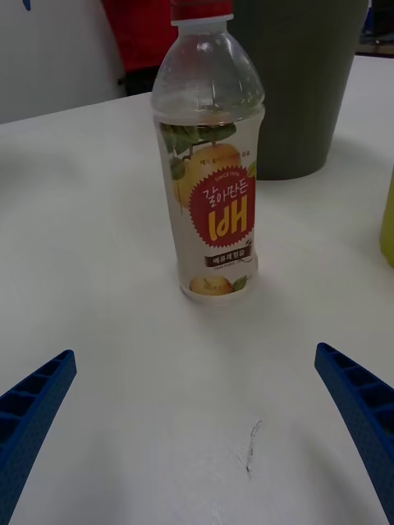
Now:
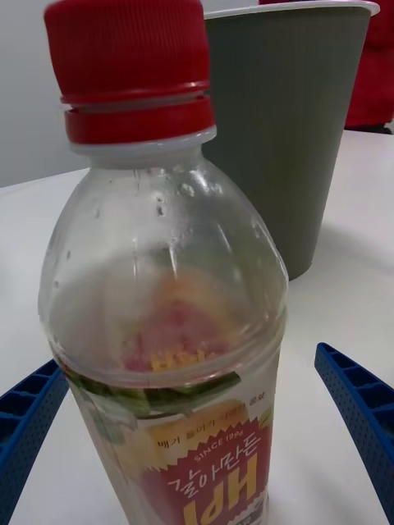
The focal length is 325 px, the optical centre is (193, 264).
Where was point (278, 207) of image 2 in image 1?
[297, 108]
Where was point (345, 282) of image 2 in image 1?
[348, 179]
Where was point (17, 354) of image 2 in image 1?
[99, 210]
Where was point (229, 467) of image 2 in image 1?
[232, 196]
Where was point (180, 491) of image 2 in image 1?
[208, 199]
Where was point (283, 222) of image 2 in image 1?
[300, 122]
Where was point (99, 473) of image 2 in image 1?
[158, 263]
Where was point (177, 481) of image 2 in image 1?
[207, 191]
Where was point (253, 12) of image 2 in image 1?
out of view
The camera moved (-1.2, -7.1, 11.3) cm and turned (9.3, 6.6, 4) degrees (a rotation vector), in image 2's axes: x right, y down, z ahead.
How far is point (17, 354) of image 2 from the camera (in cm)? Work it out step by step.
In image 1: (99, 210)
Lens distortion: small
Corrected for the turn = (99, 210) rotated by (-9.3, -6.6, -4) degrees = (56, 270)
Shift in y = 270 − 354 = -84 px
Pixels from centre = 270 − 264 = 6 px
Depth = (focal length × move down − pixels from centre × move ahead) / shift = (325 × (-7.1) − 6 × 11.3) / (-84) = (-2307.5 − 67.8) / (-84) = -2375.3 / (-84) = 28.3 cm
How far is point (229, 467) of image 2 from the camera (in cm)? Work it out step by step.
In image 1: (232, 196)
Lens distortion: small
Corrected for the turn = (232, 196) rotated by (-9.3, -6.6, -4) degrees = (191, 249)
Shift in y = 249 − 467 = -218 px
Pixels from centre = 249 − 264 = -15 px
Depth = (focal length × move down − pixels from centre × move ahead) / shift = (325 × (-7.1) − (-15) × 11.3) / (-218) = (-2307.5 − (-169.5)) / (-218) = -2138 / (-218) = 9.8 cm
